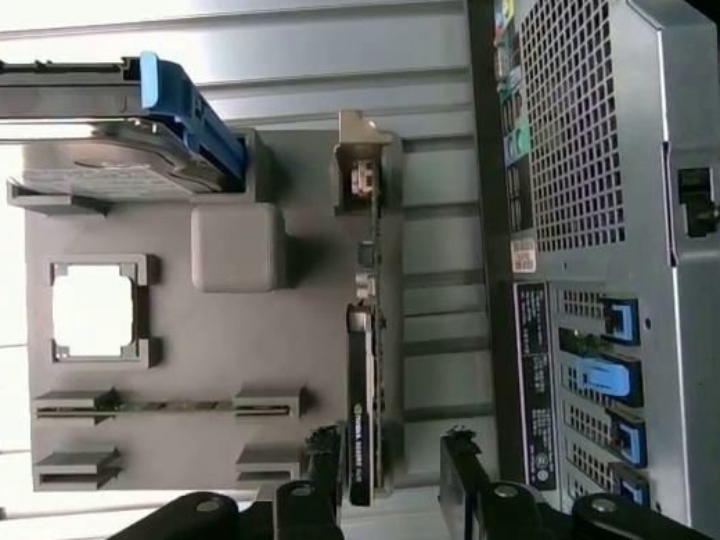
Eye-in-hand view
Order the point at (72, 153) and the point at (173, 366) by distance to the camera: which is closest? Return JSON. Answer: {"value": "point at (72, 153)"}
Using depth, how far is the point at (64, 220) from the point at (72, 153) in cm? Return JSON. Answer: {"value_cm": 14.5}
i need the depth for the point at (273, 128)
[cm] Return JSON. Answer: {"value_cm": 32.3}
